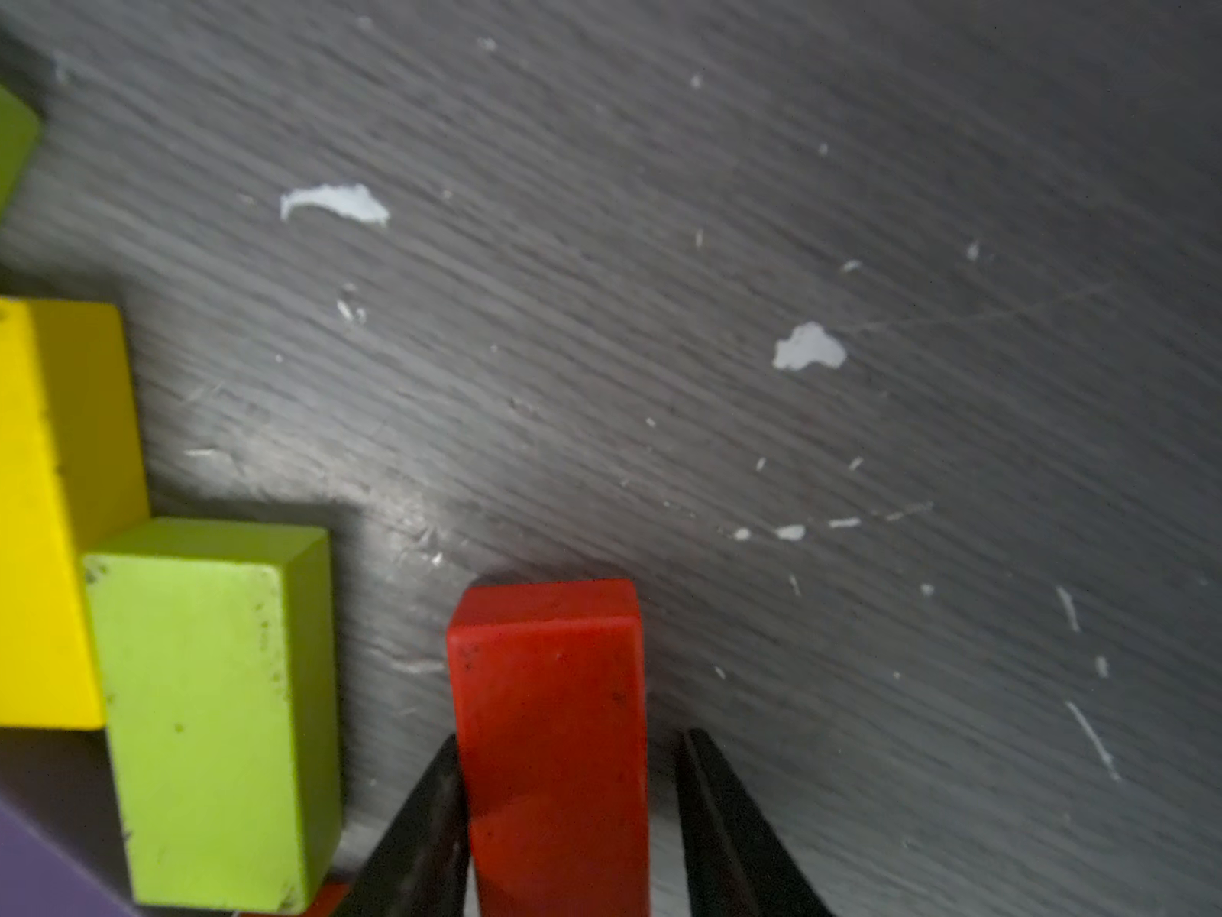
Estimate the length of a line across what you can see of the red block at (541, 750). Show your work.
Real size ~ 2.7 cm
Edges: (460, 754), (646, 747)
Size in pixels = sqrt((646 - 460)**2 + (754 - 747)**2) = 186 px
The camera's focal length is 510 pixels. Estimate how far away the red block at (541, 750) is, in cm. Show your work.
Distance = focal length * real size / size in pixels = 510 * 2.7 / 186 = 7.4 cm
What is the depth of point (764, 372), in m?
0.078
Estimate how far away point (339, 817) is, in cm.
9.5
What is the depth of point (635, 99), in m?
0.070
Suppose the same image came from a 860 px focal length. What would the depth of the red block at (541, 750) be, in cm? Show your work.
Distance = focal length * real size / size in pixels = 860 * 2.7 / 186 = 12.5 cm
